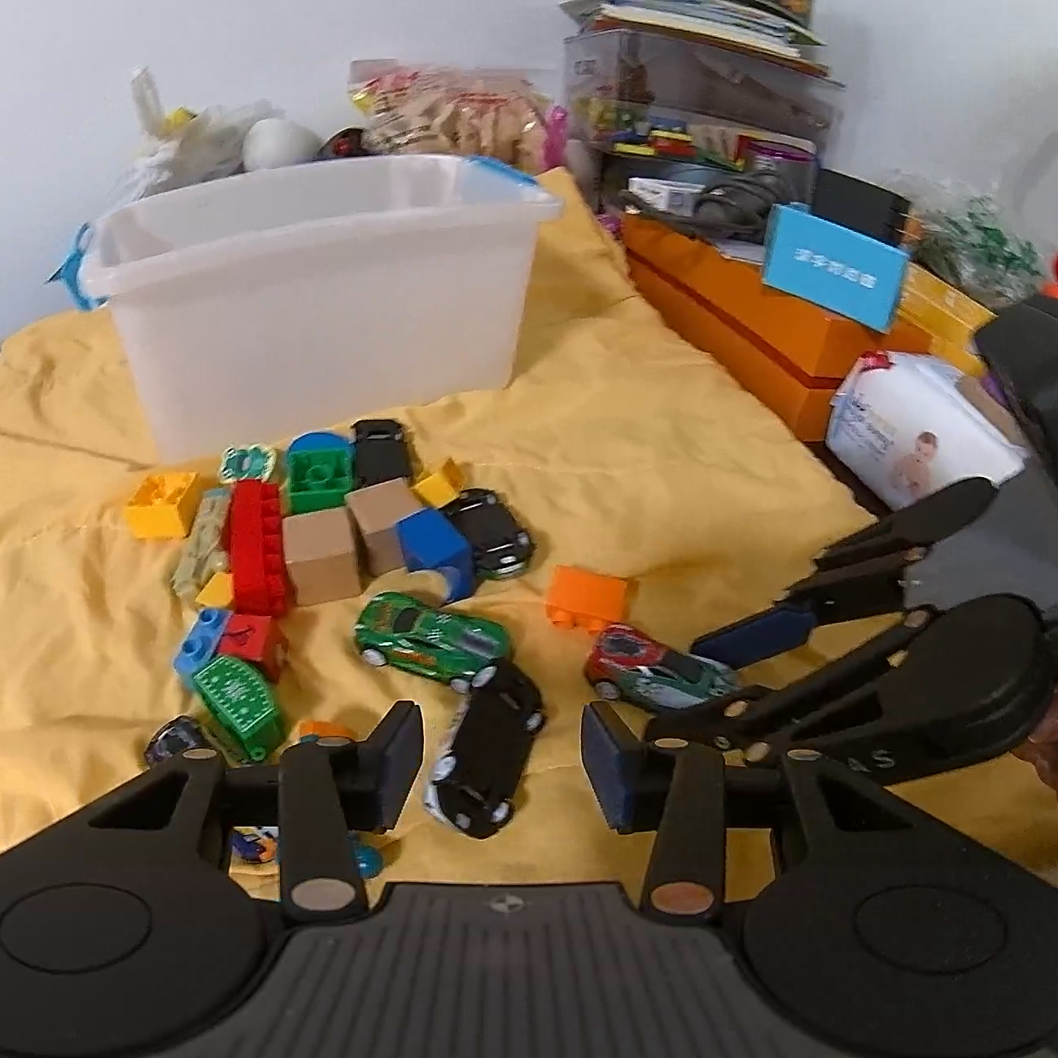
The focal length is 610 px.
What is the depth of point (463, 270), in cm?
31.1
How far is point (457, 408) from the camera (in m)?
0.359
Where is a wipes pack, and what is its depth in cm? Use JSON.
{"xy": [917, 440], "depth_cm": 30.9}
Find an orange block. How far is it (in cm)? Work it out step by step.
Position in the image: (588, 599)
Endpoints: (545, 594), (629, 611)
Size in the image = √((629 - 545)² + (611 - 594)²) = 86 px
Physical size ≈ 3.5 cm
Distance = focal length · physical size / size in the image = 610 · 3.5 / 86 = 24.8 cm
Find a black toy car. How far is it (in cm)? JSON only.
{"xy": [490, 758], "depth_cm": 18.9}
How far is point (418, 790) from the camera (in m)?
0.196
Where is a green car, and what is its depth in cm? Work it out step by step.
Position in the image: (430, 640)
Endpoints: (422, 677), (442, 610)
Size in the image = √((442 - 422)² + (677 - 610)²) = 70 px
Physical size ≈ 2.7 cm
Distance = focal length · physical size / size in the image = 610 · 2.7 / 70 = 23.5 cm
